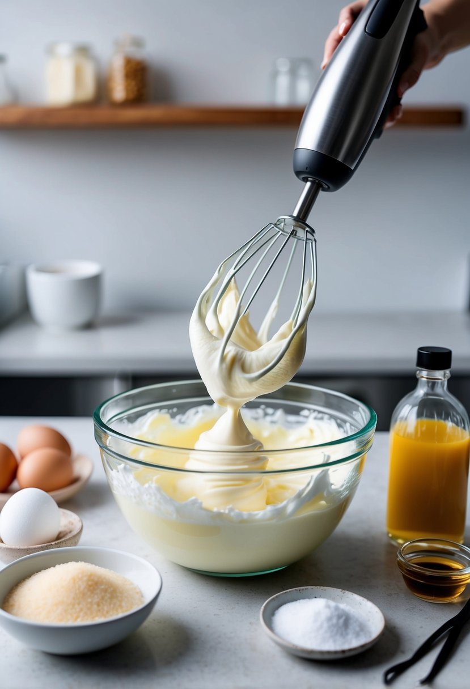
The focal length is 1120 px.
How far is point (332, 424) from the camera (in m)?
1.034
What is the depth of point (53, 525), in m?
0.903
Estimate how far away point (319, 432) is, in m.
1.032
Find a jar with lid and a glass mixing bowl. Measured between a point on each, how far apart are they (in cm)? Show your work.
Jar with lid: at (428, 456), depth ≈ 94.4 cm
Glass mixing bowl: at (185, 492), depth ≈ 89.5 cm
Gap in the image plane ≈ 20.5 cm
Depth gap = 94.4 - 89.5 = 4.9 cm
Straight-line distance = √(gap in the image plane² + depth gap²) = √(20.5² + 4.9²) = 21.1 cm
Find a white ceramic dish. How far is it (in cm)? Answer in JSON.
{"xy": [331, 596], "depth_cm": 83.9}
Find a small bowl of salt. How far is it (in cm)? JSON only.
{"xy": [322, 622], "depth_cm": 79.1}
